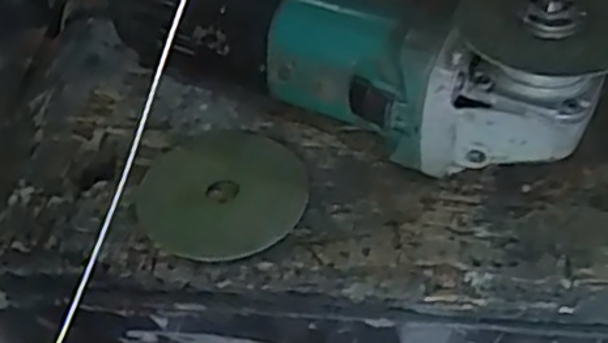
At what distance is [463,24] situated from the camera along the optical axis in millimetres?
362

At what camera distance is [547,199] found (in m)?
0.403

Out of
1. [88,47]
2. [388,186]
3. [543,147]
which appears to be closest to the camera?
[543,147]

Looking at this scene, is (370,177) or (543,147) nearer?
(543,147)

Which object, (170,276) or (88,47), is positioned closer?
(170,276)

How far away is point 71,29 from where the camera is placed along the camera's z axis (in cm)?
50.6

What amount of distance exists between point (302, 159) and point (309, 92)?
36 mm

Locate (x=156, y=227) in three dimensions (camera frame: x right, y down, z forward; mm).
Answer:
(-69, 26, 396)

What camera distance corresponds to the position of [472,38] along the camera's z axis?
0.357 metres

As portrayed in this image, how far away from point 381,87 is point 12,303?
0.201 m

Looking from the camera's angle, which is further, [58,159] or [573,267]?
[58,159]

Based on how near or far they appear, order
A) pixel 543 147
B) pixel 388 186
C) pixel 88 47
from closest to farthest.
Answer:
1. pixel 543 147
2. pixel 388 186
3. pixel 88 47

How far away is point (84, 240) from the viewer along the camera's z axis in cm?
39.7

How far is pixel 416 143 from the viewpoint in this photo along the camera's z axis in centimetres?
38.6

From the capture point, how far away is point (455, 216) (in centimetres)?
39.6

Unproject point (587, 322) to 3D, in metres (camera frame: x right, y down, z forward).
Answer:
(0.124, 0.066, 0.373)

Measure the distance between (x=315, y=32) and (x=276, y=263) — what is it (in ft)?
0.365

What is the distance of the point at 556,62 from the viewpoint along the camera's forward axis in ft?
1.132

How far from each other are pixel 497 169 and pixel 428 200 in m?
0.037

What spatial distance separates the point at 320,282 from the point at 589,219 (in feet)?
0.418

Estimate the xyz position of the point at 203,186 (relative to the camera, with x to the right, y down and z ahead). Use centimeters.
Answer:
(-4.9, 0.7, 41.5)

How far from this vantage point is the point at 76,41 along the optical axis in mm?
498

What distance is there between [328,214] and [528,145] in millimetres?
96
